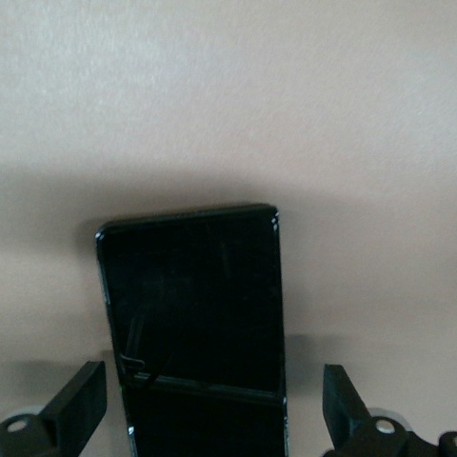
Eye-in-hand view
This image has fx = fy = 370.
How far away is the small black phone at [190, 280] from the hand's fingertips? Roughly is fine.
approx 5 cm
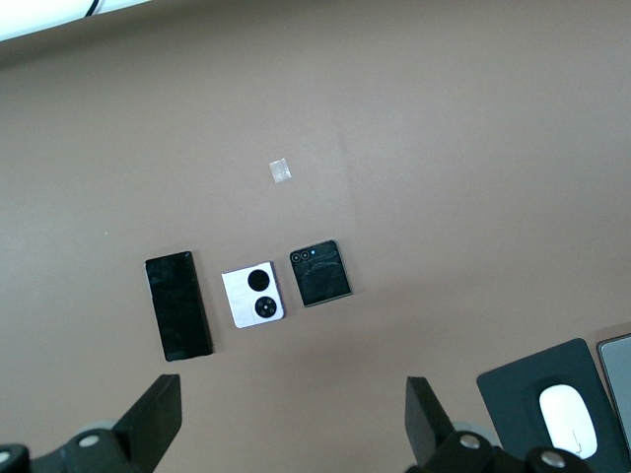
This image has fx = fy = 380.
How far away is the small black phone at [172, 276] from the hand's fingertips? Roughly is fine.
approx 44 cm
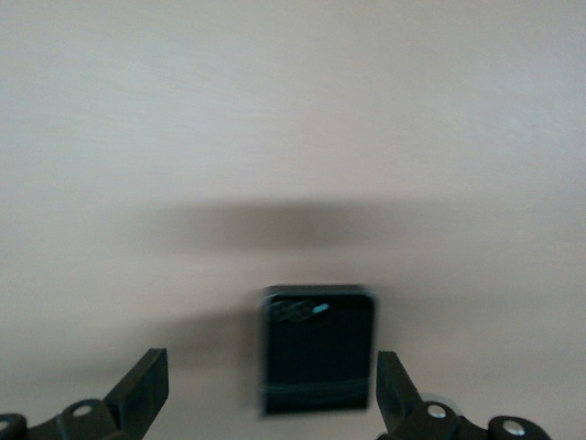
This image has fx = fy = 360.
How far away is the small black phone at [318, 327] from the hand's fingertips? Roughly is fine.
approx 5 cm
